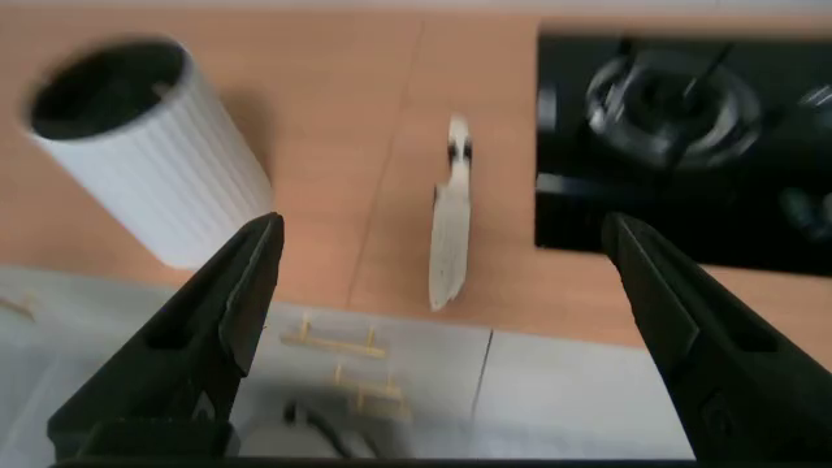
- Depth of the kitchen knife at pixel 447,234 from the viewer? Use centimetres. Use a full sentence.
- In this image, the depth of the kitchen knife at pixel 447,234 is roughly 43.6 cm.
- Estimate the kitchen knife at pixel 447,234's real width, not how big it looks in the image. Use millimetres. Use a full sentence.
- The width of the kitchen knife at pixel 447,234 is 40 mm.
